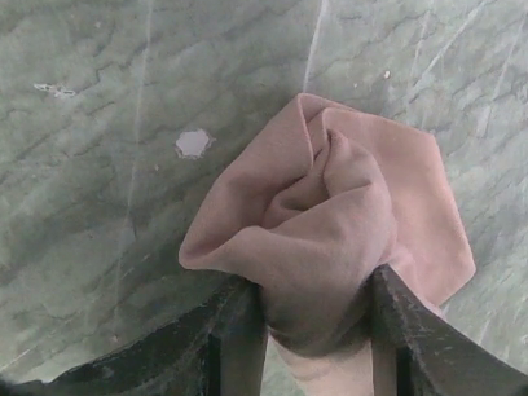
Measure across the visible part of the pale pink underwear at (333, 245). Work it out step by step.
Physical span ≈ 6.8 cm
Endpoints: (276, 344), (403, 126)
Apparent span = √((403 − 276)² + (344 − 126)²) = 252 px
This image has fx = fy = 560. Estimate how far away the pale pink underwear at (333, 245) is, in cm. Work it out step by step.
Depth = focal length × physical span ÷ apparent span = 560 × 6.8 ÷ 252 = 15.1 cm
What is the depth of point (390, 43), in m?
0.14
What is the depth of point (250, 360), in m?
0.12
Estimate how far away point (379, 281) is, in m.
0.13
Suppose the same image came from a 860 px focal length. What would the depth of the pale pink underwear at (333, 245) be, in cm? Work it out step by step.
Depth = focal length × physical span ÷ apparent span = 860 × 6.8 ÷ 252 = 23.2 cm
